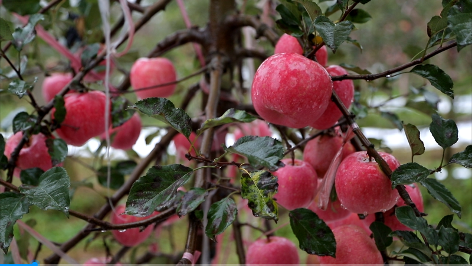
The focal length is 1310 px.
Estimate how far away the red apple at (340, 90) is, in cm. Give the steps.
Opposite edges: (339, 65), (323, 129)
Physical span ~ 7.5 cm
Span in pixels = sqrt((339 - 323)**2 + (129 - 65)**2) = 66 px
Distance = focal length * physical span / span in pixels = 1310 * 7.5 / 66 = 148.9 cm
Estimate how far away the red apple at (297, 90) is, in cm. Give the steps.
Opposite edges: (251, 90), (332, 90)
Physical span ~ 8.9 cm
Span in pixels = 332 - 251 = 81 px
Distance = focal length * physical span / span in pixels = 1310 * 8.9 / 81 = 143.9 cm
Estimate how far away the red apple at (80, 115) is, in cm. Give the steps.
Opposite edges: (80, 92), (80, 146)
Physical span ~ 6.6 cm
Span in pixels = 146 - 92 = 54 px
Distance = focal length * physical span / span in pixels = 1310 * 6.6 / 54 = 160.1 cm
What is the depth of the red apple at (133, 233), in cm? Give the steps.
Opposite edges: (111, 214), (157, 213)
Physical span ~ 6.0 cm
Span in pixels = sqrt((157 - 111)**2 + (214 - 213)**2) = 46 px
Distance = focal length * physical span / span in pixels = 1310 * 6.0 / 46 = 170.9 cm
